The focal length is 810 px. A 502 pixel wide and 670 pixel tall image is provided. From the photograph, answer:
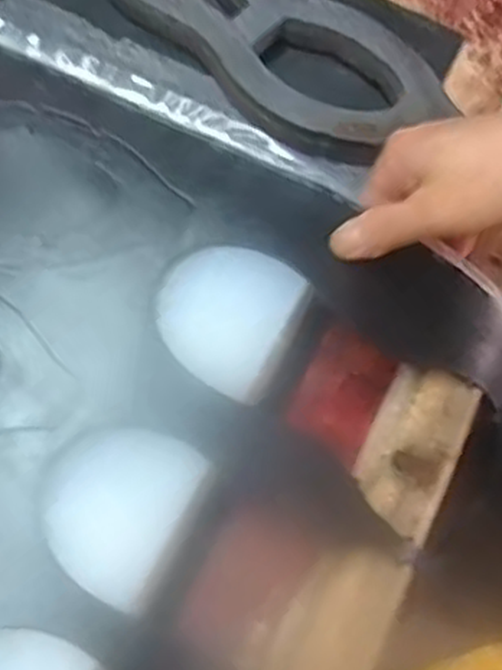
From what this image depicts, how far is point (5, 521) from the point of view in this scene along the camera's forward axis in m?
0.326

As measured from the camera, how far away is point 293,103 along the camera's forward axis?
459mm

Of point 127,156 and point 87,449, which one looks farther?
point 127,156

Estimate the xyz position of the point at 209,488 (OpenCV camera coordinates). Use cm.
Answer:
(-1.8, 6.6, 34.6)

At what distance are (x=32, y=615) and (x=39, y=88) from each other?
25.8 cm

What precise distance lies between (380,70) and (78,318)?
24.2 centimetres

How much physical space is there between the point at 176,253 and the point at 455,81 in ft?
0.798

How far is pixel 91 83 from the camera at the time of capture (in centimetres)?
41.6

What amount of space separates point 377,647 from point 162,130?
266mm

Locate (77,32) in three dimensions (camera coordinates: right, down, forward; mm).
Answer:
(-106, -182, 486)

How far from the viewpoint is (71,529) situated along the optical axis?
0.329 metres

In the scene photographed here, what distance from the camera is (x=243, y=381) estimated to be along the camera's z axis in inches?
14.39

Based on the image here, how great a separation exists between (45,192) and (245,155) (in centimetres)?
10.1

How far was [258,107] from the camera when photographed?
0.460 meters

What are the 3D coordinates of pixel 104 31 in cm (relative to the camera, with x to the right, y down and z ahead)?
(-8.9, -18.3, 48.7)

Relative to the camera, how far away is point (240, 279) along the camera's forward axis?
38.4 cm

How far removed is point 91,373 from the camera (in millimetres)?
357

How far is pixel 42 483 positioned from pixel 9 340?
2.69 inches

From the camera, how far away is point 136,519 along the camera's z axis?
33.5cm
